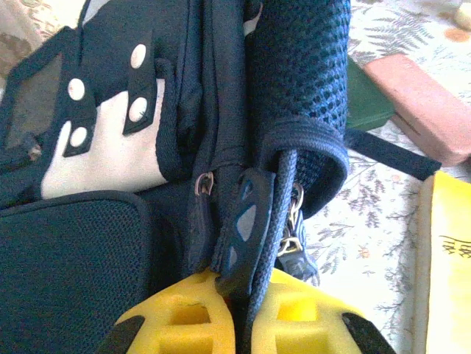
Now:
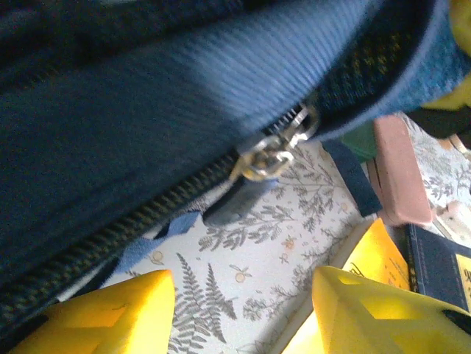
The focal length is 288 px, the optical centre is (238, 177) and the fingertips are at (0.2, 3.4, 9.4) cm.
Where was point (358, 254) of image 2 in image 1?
[440, 221]
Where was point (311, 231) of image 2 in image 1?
[378, 225]
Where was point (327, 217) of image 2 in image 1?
[385, 201]
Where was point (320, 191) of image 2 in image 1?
[362, 180]
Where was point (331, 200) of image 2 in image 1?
[379, 182]
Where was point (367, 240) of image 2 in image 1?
[439, 200]
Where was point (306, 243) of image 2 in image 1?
[380, 240]
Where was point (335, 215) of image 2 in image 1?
[392, 193]
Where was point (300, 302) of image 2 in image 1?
[411, 304]
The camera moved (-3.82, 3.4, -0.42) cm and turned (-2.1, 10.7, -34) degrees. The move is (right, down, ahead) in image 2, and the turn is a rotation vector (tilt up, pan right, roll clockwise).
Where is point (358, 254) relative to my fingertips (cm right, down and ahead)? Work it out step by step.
In image 1: (440, 221)
Lens distortion: small
Corrected for the turn = (440, 221) rotated by (2.1, -10.7, 34) degrees = (321, 288)
Disparity in x = 321 - 358 = -37 px
Pixels from centre = 321 - 238 = 83 px
Depth = (focal length · move right - pixels from centre · move ahead) / disparity = (288 · (-3.82) - 83 · (-0.42)) / (-37) = (-1100.16 - (-34.86)) / (-37) = -1065.3 / (-37) = 28.8 cm
Right of the camera ≈ 12.2 cm
Down from the camera ≈ 7.8 cm
From the fingertips = (right, down, depth) - fingertips = (12.2, 7.8, 28.8) - (0.2, 3.4, 9.4) = (12.0, 4.4, 19.4) cm
Between the fingers? no
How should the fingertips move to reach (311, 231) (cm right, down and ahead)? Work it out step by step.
In image 1: (378, 225)
Lens distortion: small
Corrected for the turn = (378, 225) rotated by (2.1, -10.7, 34) degrees = (275, 263)
Disparity in x = 275 - 311 = -36 px
Pixels from centre = 275 - 238 = 37 px
Depth = (focal length · move right - pixels from centre · move ahead) / disparity = (288 · (-3.82) - 37 · (-0.42)) / (-36) = (-1100.16 - (-15.54)) / (-36) = -1084.62 / (-36) = 30.1 cm
Right of the camera = (x - centre x) · depth / focal length = (311 - 238) · 30.1 / 288 = 7.6 cm
Down from the camera = (y - centre y) · depth / focal length = (231 - 177) · 30.1 / 288 = 5.6 cm
From the fingertips = (right, down, depth) - fingertips = (7.6, 5.6, 30.1) - (0.2, 3.4, 9.4) = (7.4, 2.2, 20.7) cm
Between the fingers? no
